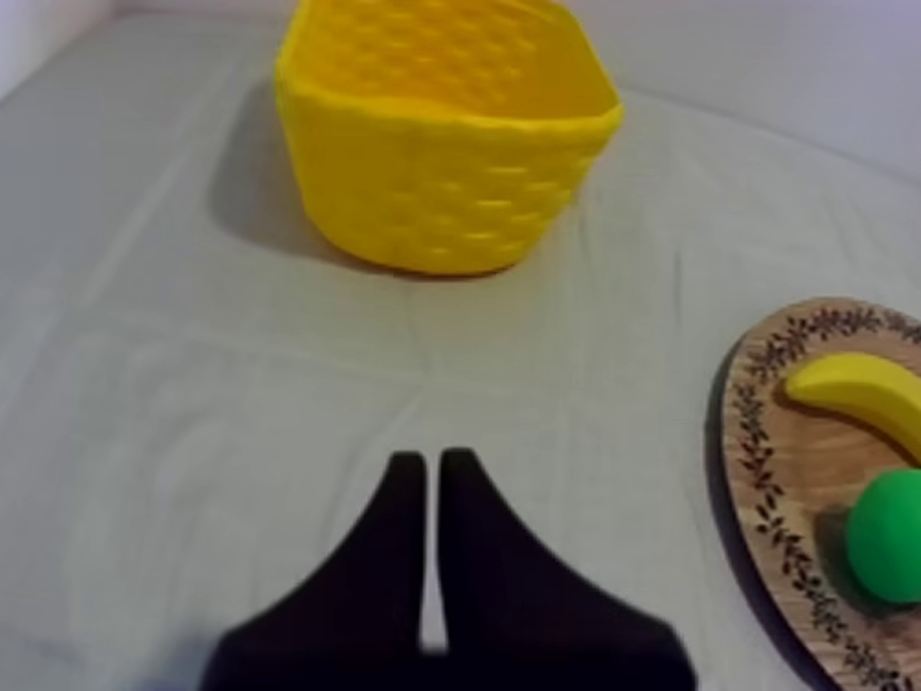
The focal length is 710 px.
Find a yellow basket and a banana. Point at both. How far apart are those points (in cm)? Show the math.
Yellow basket: pixel (412, 175), depth ~ 36.5 cm
Banana: pixel (853, 385), depth ~ 37.2 cm
Offset across the image ~ 28.8 cm
Depth offset = 37.2 - 36.5 = 0.7 cm
Total distance = sqrt(offset across the image**2 + depth offset**2) = sqrt(28.8**2 + 0.7**2) = 28.8 cm
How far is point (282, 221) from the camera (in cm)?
45.7
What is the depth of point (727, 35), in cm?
62.1
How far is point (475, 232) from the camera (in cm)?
40.0
